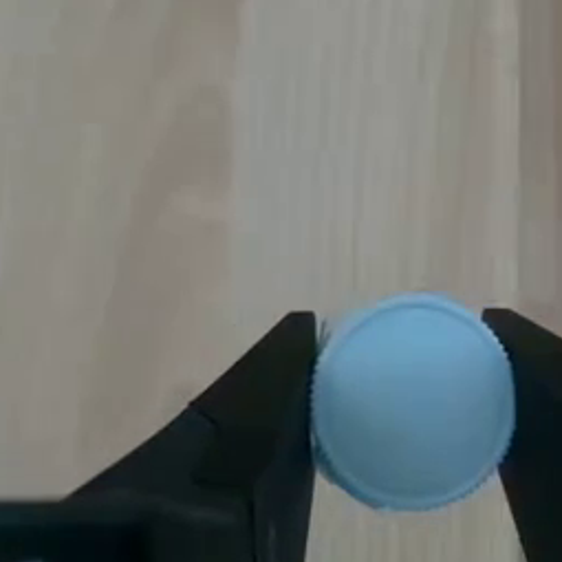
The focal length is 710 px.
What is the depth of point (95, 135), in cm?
22.7
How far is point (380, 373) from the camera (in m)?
0.085
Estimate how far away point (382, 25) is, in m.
0.237
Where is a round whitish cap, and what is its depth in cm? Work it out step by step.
Location: (413, 380)
Edges: (413, 294), (413, 508)
Span in the image = 508 − 294 = 214 px
True span ≈ 2.6 cm
Depth = focal length × true span ÷ span in the image = 710 × 2.6 ÷ 214 = 8.6 cm
